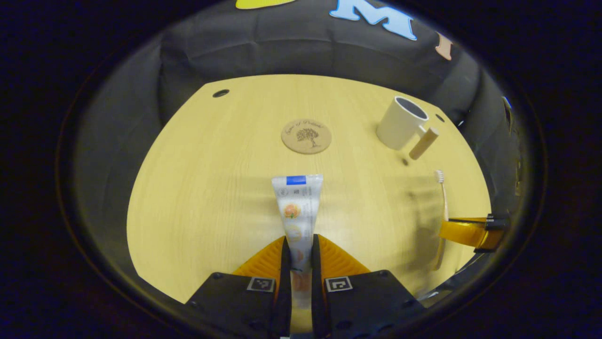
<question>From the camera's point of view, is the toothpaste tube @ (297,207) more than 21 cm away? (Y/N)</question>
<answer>N</answer>
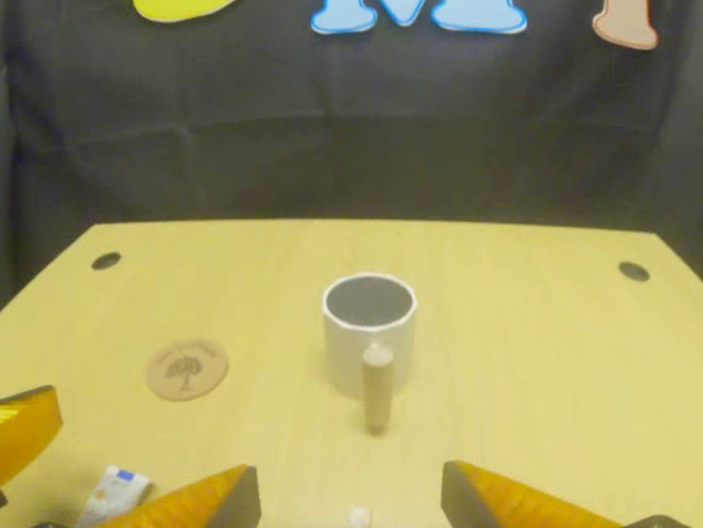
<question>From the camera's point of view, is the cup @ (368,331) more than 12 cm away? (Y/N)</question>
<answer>Y</answer>
